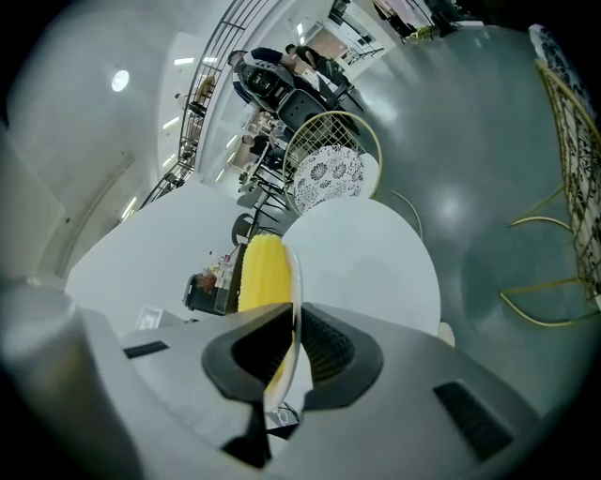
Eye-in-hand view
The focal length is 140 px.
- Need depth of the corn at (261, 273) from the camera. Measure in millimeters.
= 125
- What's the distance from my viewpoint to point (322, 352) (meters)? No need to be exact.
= 0.08
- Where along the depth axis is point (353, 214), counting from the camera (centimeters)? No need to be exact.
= 27
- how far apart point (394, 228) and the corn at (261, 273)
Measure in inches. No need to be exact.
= 8
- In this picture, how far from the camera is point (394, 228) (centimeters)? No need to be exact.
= 19
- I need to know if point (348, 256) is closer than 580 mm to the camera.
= yes
